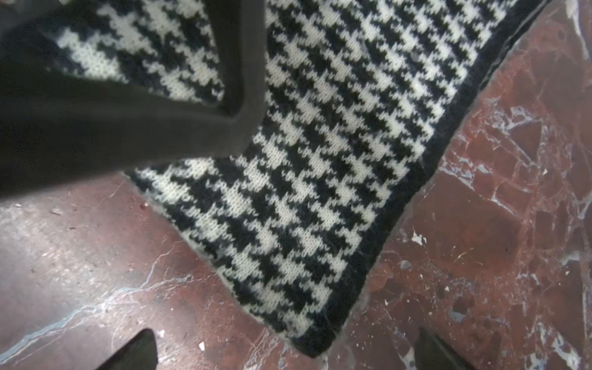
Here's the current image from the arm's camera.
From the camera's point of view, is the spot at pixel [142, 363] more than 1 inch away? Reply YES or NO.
YES
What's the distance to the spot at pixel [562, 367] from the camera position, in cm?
27.1 centimeters
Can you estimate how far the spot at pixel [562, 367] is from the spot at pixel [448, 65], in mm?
311 millimeters
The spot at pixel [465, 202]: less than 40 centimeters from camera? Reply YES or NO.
YES
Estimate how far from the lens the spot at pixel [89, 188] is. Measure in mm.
140 millimeters
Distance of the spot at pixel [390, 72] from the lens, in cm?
18.6 centimeters
